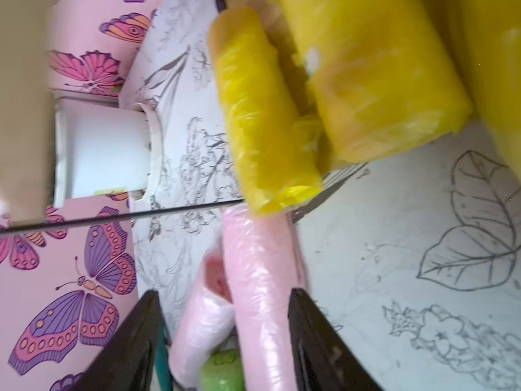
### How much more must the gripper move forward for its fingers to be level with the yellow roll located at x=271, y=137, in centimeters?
8.1cm.

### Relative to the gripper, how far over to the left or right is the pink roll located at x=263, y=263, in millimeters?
I'd say 28mm right.

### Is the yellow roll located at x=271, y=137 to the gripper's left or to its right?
Right, that's it.

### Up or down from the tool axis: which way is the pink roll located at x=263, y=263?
It's down.

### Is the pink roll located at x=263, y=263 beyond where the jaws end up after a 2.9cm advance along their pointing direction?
yes

